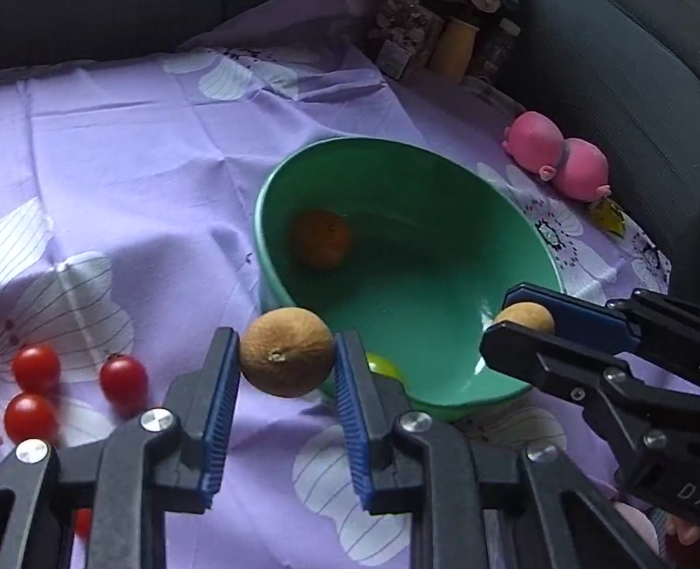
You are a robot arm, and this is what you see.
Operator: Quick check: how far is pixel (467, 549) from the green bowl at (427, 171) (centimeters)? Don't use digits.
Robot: thirty centimetres
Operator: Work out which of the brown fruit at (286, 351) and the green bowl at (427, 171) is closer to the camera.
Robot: the brown fruit
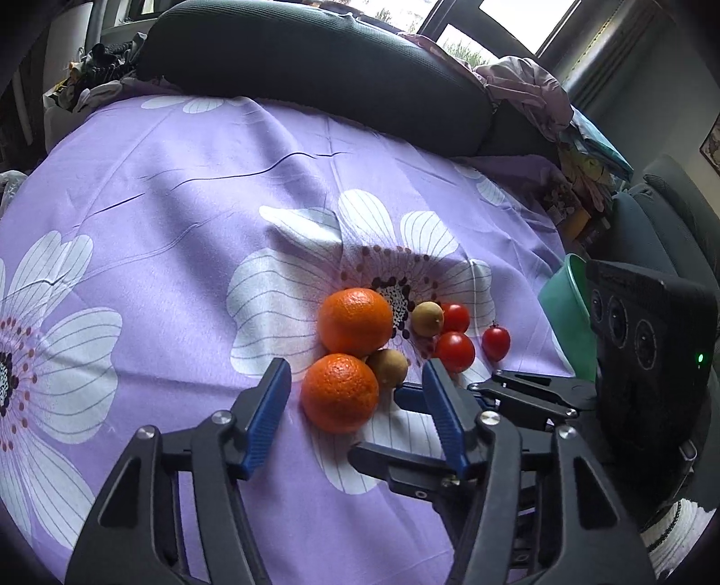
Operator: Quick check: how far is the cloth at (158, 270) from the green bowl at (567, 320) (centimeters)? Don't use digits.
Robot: thirty-six centimetres
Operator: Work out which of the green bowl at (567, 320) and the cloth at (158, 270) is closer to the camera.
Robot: the cloth
